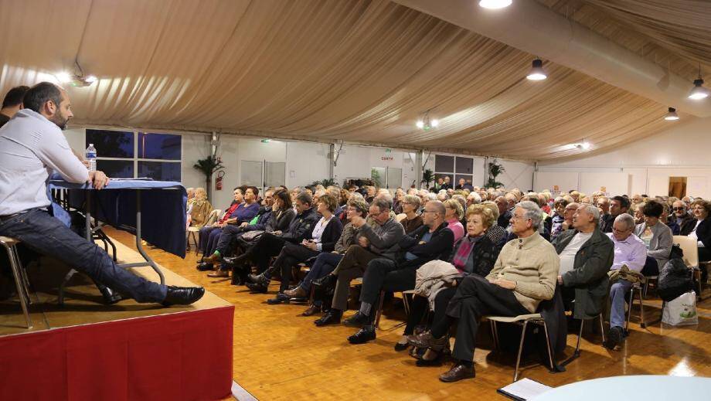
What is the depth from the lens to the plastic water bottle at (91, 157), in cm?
414.5
